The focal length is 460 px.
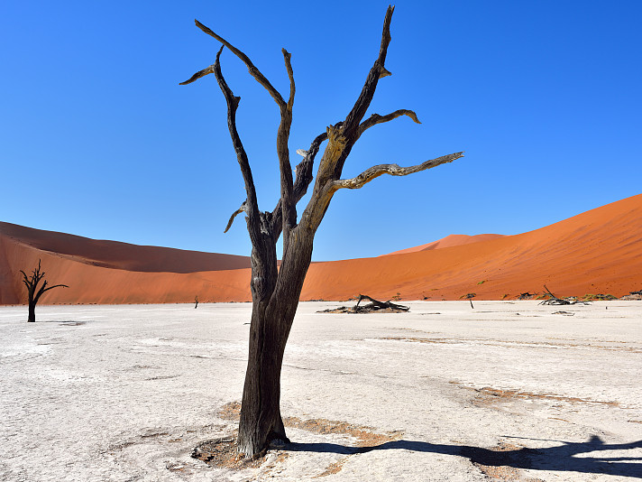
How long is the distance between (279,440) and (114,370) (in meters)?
5.45

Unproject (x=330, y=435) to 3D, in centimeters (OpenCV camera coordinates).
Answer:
(10, 198, 465)

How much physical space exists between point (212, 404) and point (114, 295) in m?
67.3

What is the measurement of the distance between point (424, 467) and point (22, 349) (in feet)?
37.7

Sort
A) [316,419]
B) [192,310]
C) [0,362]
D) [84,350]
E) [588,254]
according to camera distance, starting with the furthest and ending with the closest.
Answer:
[588,254], [192,310], [84,350], [0,362], [316,419]

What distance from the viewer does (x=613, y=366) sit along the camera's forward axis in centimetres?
818

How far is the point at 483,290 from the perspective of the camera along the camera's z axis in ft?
147

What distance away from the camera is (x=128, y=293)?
67.7m

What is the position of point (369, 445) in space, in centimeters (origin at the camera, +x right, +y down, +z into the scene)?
(45, 192, 428)

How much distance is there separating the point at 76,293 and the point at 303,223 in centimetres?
7231

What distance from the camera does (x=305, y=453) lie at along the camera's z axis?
4092 mm

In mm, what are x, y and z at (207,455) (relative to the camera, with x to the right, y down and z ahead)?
(-1043, 1975, 4208)

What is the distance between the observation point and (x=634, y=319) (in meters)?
18.3

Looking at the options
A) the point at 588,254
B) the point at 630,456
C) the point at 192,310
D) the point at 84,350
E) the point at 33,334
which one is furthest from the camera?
the point at 588,254

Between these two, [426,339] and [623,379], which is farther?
[426,339]

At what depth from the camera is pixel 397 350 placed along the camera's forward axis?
10885 mm

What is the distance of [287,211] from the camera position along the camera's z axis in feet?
14.3

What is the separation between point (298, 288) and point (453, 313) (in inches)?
910

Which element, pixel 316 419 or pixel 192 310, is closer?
pixel 316 419

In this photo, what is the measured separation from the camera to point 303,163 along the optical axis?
4.86m

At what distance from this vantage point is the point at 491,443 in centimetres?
427

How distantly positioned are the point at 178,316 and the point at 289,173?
24.7 m

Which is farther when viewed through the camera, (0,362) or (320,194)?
(0,362)
